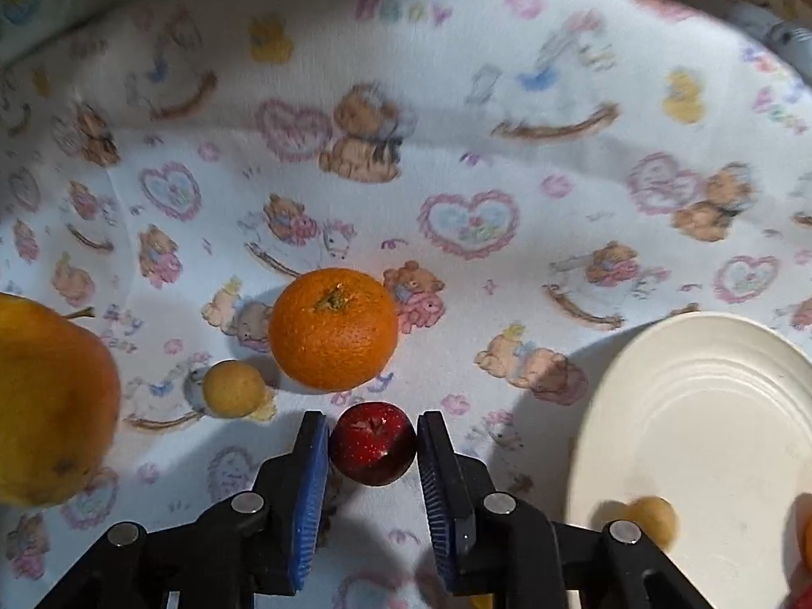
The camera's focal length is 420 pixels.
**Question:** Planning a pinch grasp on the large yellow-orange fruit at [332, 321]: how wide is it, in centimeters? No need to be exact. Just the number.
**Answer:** 5

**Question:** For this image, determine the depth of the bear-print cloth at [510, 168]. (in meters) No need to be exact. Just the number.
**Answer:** 0.13

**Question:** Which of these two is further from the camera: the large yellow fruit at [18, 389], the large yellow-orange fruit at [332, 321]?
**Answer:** large yellow-orange fruit

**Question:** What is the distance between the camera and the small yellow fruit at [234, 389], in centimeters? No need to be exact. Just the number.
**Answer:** 15

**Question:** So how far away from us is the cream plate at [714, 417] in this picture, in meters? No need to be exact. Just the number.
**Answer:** 0.13

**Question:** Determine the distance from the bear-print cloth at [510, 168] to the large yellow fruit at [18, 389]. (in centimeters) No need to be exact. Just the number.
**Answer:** 17

